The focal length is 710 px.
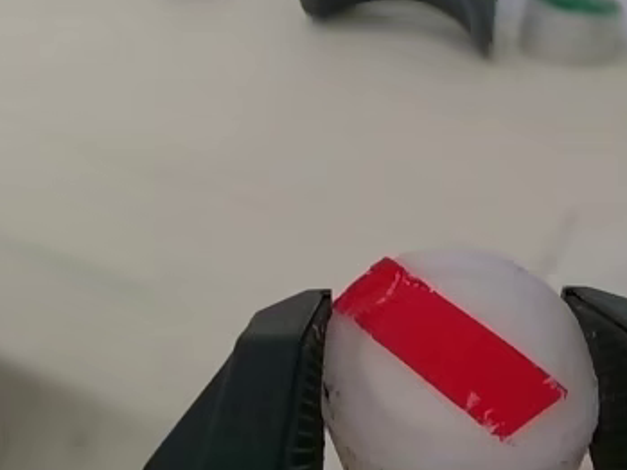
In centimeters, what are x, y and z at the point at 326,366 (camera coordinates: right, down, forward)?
(0.2, 1.6, 8.7)

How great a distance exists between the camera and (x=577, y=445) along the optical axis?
7.7 centimetres

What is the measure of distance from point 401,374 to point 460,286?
0.048 ft

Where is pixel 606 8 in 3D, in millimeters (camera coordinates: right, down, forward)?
(249, -194, 583)

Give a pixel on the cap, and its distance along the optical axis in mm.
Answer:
(457, 397), 77 mm

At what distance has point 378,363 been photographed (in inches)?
3.27

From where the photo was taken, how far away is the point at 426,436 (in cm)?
7.7

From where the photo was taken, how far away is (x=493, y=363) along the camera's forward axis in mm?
79

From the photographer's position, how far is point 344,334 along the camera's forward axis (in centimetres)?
8.9

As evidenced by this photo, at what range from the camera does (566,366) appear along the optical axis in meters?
0.080

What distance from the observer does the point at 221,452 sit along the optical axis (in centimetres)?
6.5

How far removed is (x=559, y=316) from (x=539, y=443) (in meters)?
0.018

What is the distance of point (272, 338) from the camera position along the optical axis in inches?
3.22
